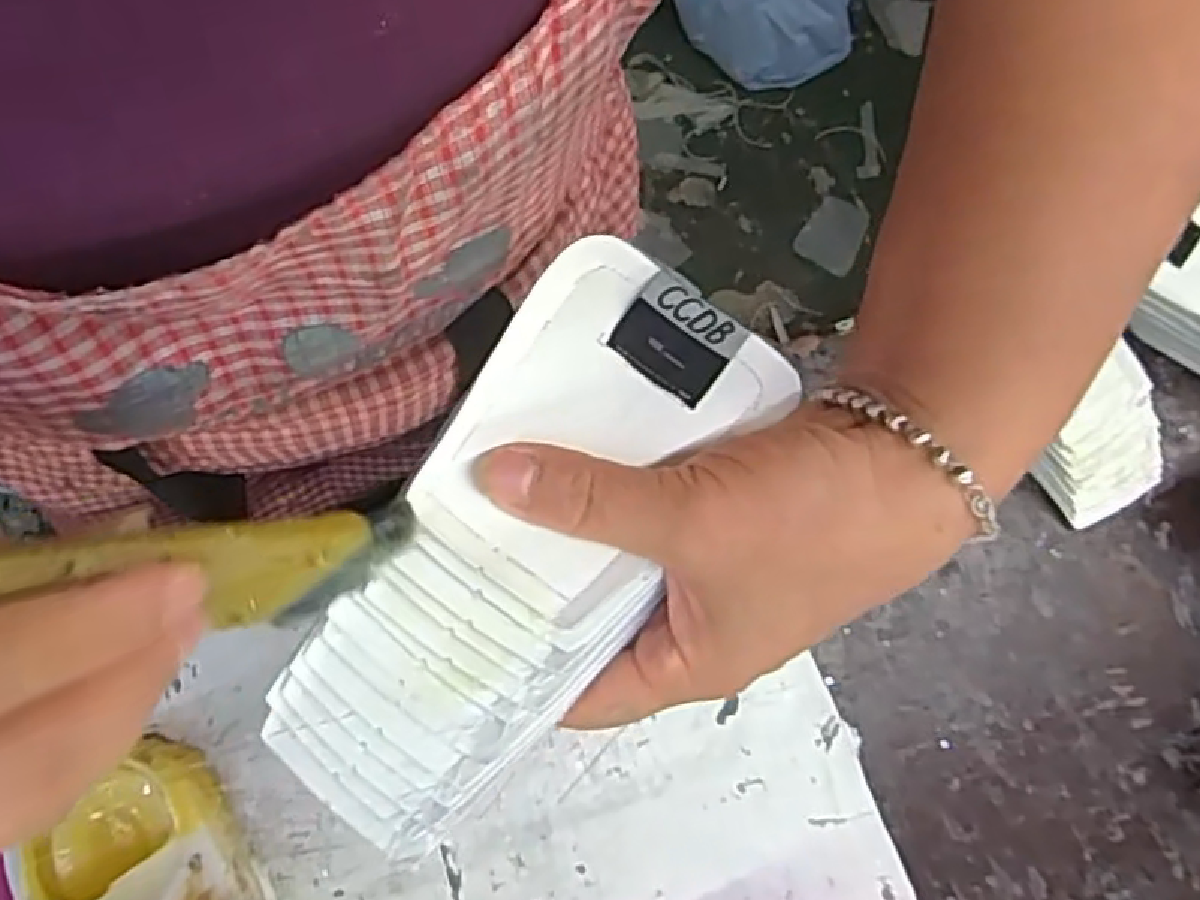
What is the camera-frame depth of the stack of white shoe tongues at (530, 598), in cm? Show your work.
Edges: (698, 294), (338, 821)
Real span across the line of sight ~ 18.3 cm
Span in the image = sqrt((698 - 338)**2 + (821 - 294)**2) = 638 px
Focal length ~ 940 px
Distance = focal length * real span / span in the image = 940 * 18.3 / 638 = 27.0 cm
